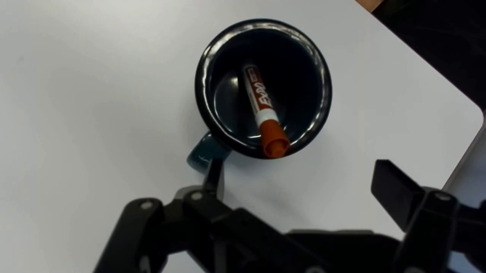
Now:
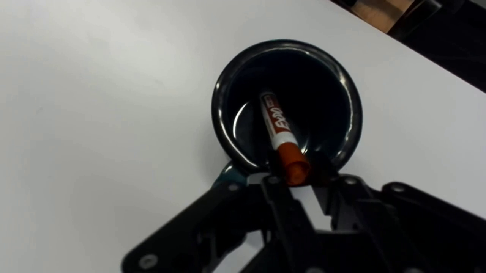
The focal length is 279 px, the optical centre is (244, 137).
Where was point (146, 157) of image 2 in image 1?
[130, 117]
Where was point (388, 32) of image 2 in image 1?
[373, 10]
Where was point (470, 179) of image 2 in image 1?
[421, 156]
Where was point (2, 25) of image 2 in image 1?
out of view
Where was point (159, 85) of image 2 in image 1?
[144, 46]
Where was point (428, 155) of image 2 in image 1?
[389, 133]
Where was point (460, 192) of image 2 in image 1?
[410, 167]
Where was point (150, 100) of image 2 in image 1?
[134, 60]
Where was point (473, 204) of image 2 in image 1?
[418, 178]
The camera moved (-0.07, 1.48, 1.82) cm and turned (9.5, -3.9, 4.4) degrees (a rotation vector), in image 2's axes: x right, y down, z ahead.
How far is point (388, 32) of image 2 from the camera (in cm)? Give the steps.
Same point in image 1: (373, 10)
Lens distortion: small
With the camera's turn undone = (373, 10) rotated by (-9.5, 3.9, -4.4) degrees = (380, 50)
Shift in y = 50 - 32 = 18 px
Pixels from centre = 50 - 137 = -87 px
Depth = (focal length * move down - pixels from centre * move ahead) / shift = (279 * 1.48 - (-87) * 1.82) / 18 = (412.92 - (-158.34)) / 18 = 571.26 / 18 = 31.7 cm
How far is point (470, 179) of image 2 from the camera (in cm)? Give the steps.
Same point in image 1: (421, 156)
Lens distortion: small
With the camera's turn undone = (421, 156) rotated by (-9.5, 3.9, -4.4) degrees = (456, 190)
Shift in x = 456 - 470 = -14 px
Pixels from centre = 456 - 244 = 212 px
Depth = (focal length * move right - pixels from centre * move ahead) / shift = (279 * (-0.07) - 212 * 1.82) / (-14) = (-19.53 - 385.84) / (-14) = -405.37 / (-14) = 29.0 cm
